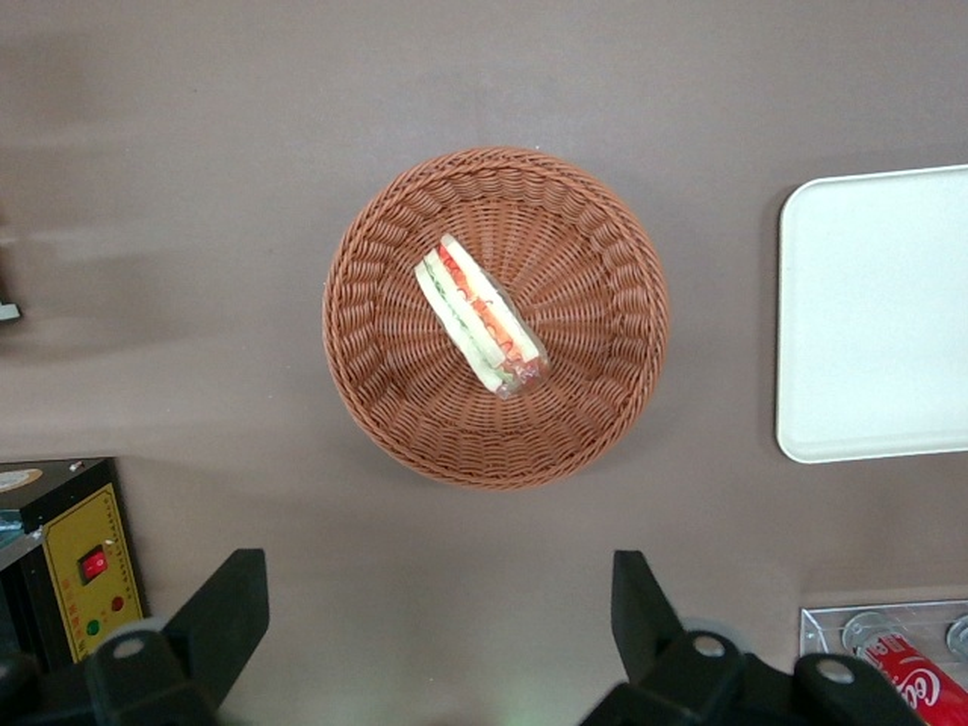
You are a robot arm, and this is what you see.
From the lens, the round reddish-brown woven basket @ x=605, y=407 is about 53.0 centimetres away.
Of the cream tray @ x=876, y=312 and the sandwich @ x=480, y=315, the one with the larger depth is the cream tray.
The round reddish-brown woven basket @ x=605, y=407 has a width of 29.0 centimetres.
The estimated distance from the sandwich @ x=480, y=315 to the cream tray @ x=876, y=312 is 37.5 centimetres.
